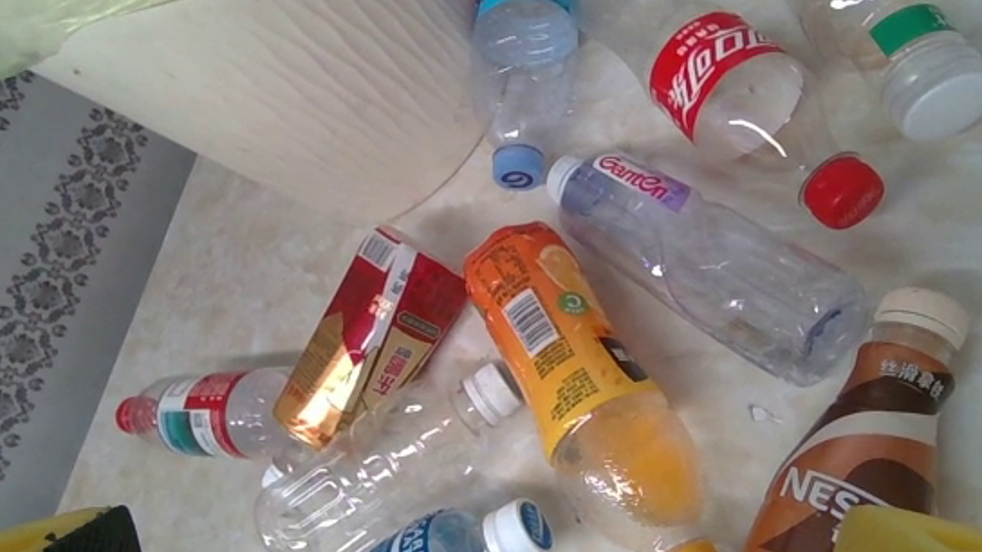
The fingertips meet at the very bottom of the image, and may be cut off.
Relative to the gripper, the bright green label at 912,22 is on the right.
The along-axis distance from the fingertips to the bright green label at 912,22 works out to 10.0 inches.
In this image, the white cap at 520,538 sits on the gripper's right.
Counting only the direction the gripper points, the white cap at 520,538 is ahead of the jaw tips by 6.8 inches.
The gripper's vertical error to the bright green label at 912,22, expressed in its own frame, is 1.5 inches up.
